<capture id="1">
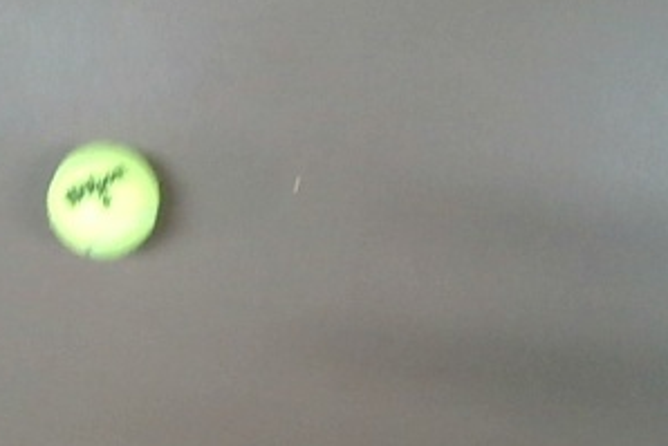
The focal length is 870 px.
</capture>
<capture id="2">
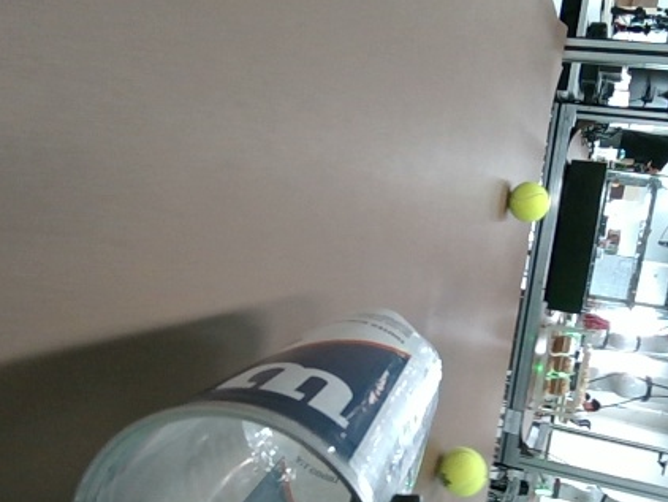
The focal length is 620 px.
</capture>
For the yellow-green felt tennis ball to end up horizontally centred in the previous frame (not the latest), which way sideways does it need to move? Right
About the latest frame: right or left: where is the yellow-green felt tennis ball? Right
